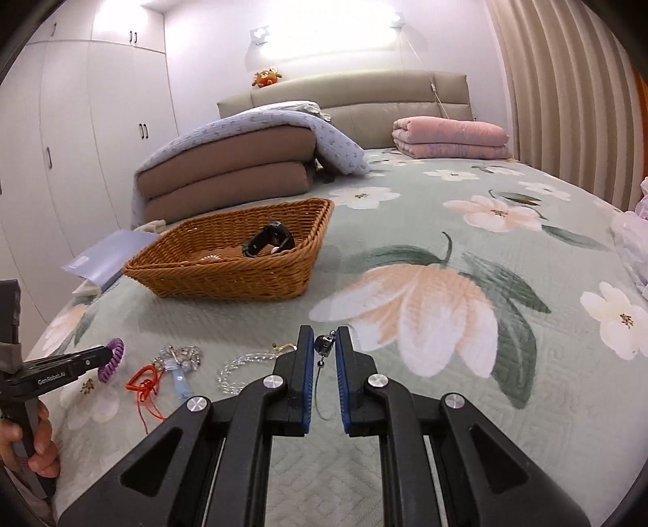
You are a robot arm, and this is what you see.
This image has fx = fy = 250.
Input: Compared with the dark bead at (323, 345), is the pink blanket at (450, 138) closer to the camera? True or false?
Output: False.
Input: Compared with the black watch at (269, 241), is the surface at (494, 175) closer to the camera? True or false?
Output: False.
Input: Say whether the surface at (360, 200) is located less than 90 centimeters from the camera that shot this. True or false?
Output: True.
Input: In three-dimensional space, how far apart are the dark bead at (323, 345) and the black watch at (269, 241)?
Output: 214 millimeters.
